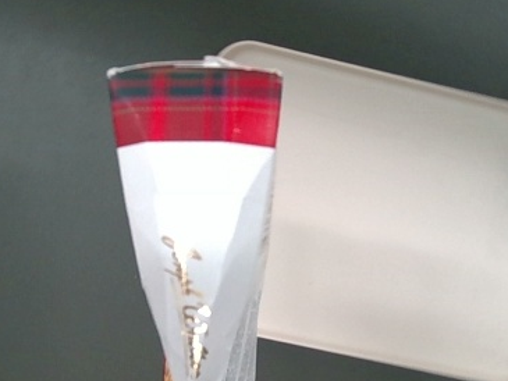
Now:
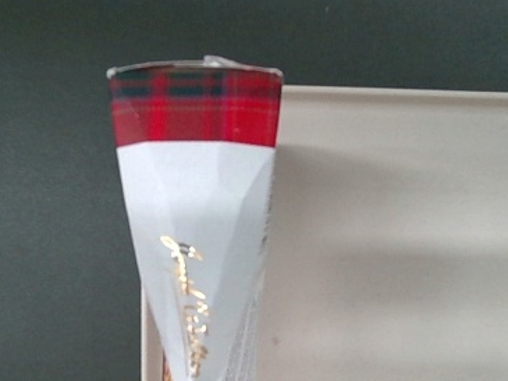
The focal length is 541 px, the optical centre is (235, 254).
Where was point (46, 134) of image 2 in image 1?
[159, 51]
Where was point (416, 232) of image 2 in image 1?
[350, 149]
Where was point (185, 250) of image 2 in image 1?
moved
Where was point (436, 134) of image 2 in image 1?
[371, 96]
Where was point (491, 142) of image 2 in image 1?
[401, 107]
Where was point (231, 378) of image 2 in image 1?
moved
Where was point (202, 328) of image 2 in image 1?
moved
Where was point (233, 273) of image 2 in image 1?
moved
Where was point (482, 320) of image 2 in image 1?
[377, 206]
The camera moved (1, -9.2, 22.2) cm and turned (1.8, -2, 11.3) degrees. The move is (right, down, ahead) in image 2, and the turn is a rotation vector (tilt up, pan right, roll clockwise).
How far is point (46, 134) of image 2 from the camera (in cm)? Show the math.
Match in image 1: (159, 51)
Lens distortion: small
With the camera's turn undone = (159, 51) rotated by (-1.8, 2, -11.3) degrees = (143, 88)
Disparity in x = 143 - 46 = 97 px
Pixels from centre = 143 - 235 = -92 px
Depth = (focal length × move right - pixels from centre × move ahead) / disparity = (541 × 1 - (-92) × 22.2) / 97 = (541 - (-2042.4)) / 97 = 2583.4 / 97 = 26.6 cm
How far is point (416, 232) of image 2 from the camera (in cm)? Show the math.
Match in image 1: (350, 149)
Lens distortion: small
With the camera's turn undone = (350, 149) rotated by (-1.8, 2, -11.3) degrees = (348, 143)
Disparity in y = 143 - 232 = -89 px
Pixels from centre = 143 - 254 = -111 px
Depth = (focal length × move down - pixels from centre × move ahead) / disparity = (541 × (-9.2) - (-111) × 22.2) / (-89) = (-4977.2 - (-2464.2)) / (-89) = -2513 / (-89) = 28.2 cm
